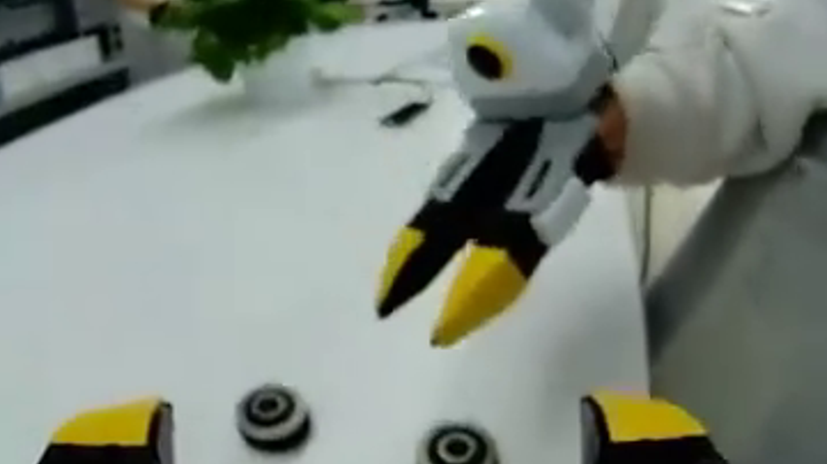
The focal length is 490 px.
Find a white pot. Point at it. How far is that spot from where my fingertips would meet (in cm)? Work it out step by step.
Where the fingertips would meet: pixel (382, 406), depth ~ 11.6 cm
White pot: pixel (281, 79), depth ~ 88.7 cm
Forward = object depth - fingertip depth = 88.7 - 11.6 = 77.1 cm
Right of the fingertips ~ -16.6 cm
Down from the fingertips ~ -24.1 cm
Straight-line distance = sqrt(forward**2 + right**2 + down**2) = sqrt(77.1**2 + (-16.6)**2 + (-24.1)**2) = 82.5 cm
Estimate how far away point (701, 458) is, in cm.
6.6
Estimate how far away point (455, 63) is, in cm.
25.5
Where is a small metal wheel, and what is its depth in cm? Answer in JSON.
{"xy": [272, 416], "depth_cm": 24.6}
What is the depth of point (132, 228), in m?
0.504
